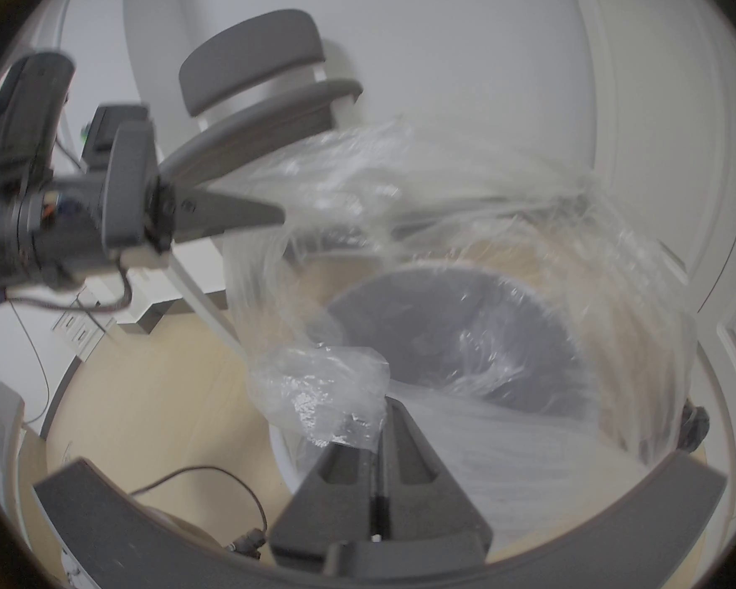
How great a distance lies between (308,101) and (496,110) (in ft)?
2.007

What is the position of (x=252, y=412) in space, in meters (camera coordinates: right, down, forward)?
(-0.252, 0.257, 0.407)

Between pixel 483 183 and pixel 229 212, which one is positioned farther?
pixel 483 183

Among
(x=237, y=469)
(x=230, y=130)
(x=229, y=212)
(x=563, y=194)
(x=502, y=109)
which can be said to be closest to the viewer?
(x=229, y=212)

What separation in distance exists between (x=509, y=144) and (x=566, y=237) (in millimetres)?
337

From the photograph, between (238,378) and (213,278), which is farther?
(213,278)

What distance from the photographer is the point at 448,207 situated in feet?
2.222

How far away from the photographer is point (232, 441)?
14.28 inches

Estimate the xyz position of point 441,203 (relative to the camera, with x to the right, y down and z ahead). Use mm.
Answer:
(247, -304, 675)

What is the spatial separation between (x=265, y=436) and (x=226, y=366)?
10.69 inches

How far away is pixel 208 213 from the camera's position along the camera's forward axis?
0.305ft

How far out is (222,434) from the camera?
379 millimetres

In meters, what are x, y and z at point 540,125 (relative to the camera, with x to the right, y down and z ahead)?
(0.523, -0.512, 0.436)

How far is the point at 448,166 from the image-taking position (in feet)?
1.932

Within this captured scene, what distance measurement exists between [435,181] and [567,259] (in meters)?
0.457

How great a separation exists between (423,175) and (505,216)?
1.073ft

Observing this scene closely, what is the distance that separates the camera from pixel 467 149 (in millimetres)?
542

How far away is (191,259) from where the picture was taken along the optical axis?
0.612m

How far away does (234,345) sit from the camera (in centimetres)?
39.4

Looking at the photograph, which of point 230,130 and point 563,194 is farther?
point 563,194

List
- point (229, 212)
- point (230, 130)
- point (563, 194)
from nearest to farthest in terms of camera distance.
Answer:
point (229, 212)
point (230, 130)
point (563, 194)

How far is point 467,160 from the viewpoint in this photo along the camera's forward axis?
1.857ft

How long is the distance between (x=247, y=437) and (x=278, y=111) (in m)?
0.539
